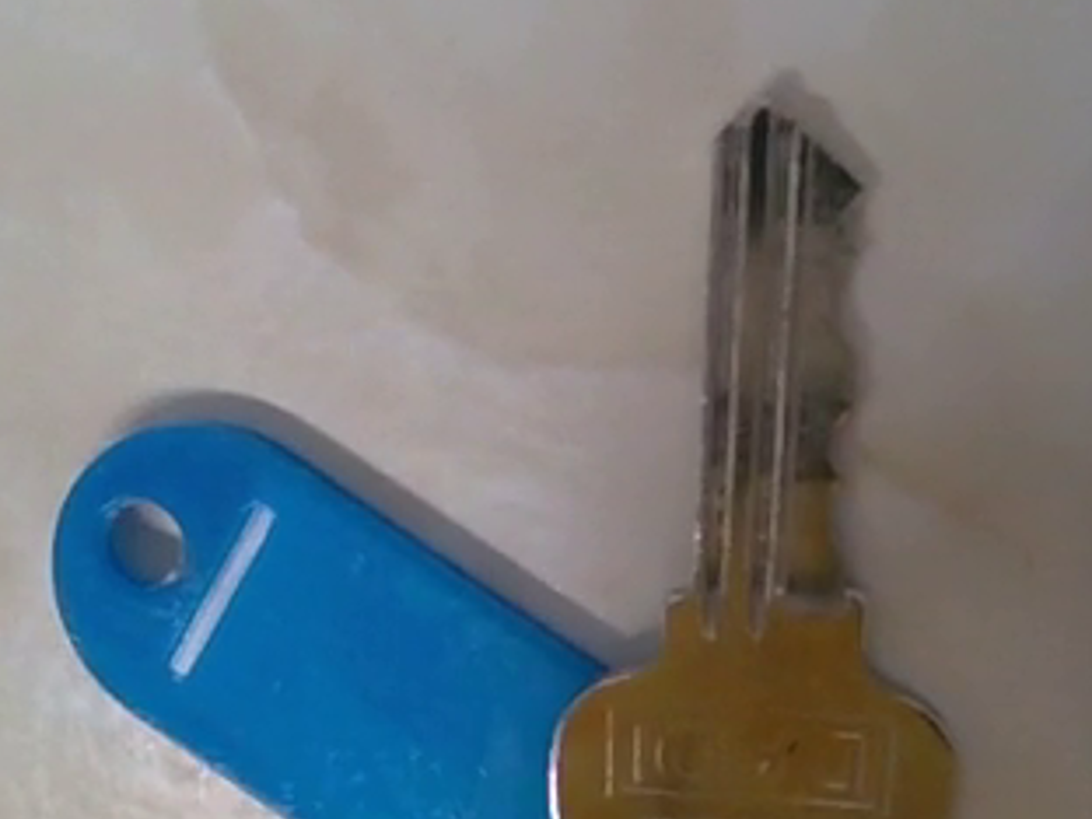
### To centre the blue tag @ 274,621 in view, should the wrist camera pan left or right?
left

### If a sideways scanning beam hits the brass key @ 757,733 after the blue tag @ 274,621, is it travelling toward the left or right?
right

